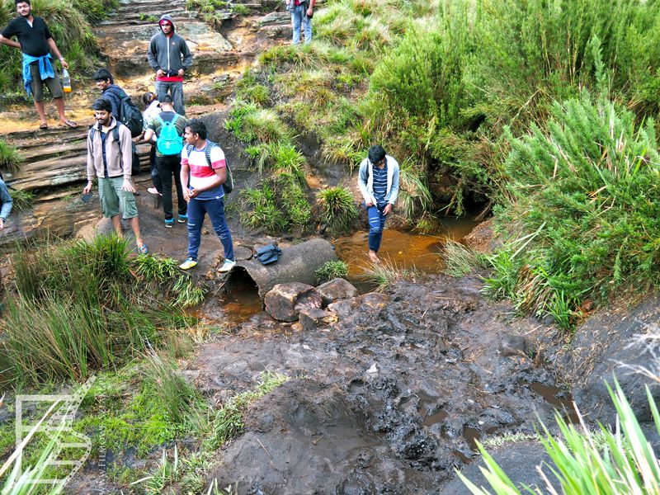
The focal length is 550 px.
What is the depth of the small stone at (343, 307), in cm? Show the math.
Edges: (328, 310), (359, 299)
Physical size: about 41.2 cm
Size in pixels = sqrt((359 - 328)^2 + (310 - 299)^2) = 33 px
Depth = focal length * physical size / size in pixels = 550 * 41.2 / 33 = 686.7 cm
